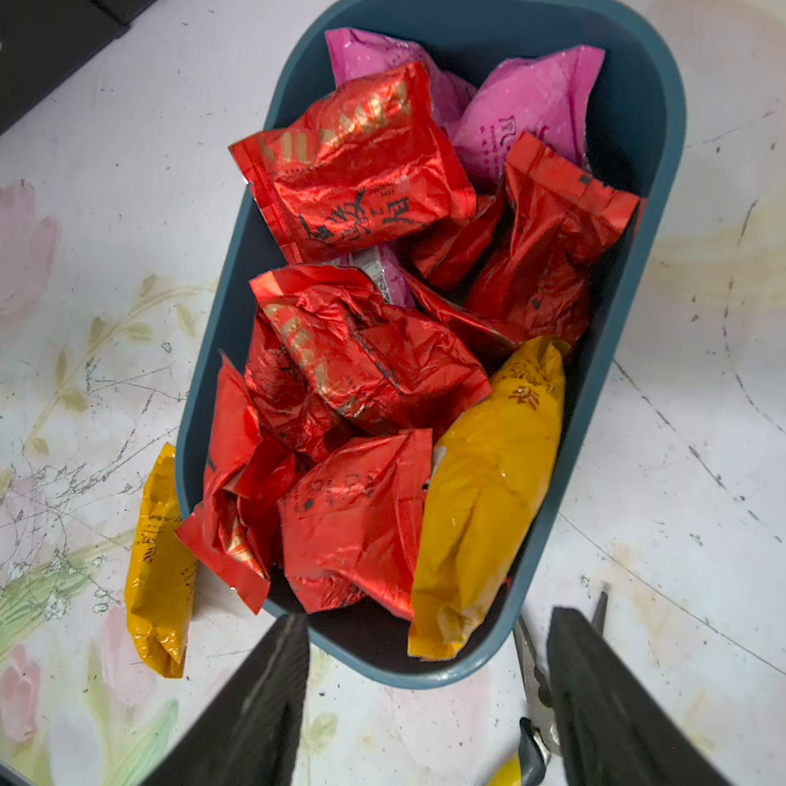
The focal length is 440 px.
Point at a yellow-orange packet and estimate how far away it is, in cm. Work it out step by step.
Pixel: (489, 489)
Endpoints: (430, 484), (539, 508)
Size in pixels = sqrt((539 - 430)**2 + (508 - 484)**2) = 112 px
Physical size ~ 3.3 cm
Distance = focal length * physical size / size in pixels = 440 * 3.3 / 112 = 13.0 cm
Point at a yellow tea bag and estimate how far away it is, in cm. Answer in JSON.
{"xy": [156, 559], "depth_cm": 23.1}
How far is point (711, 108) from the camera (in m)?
0.198
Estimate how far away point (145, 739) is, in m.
0.292
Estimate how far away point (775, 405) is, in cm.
18.6
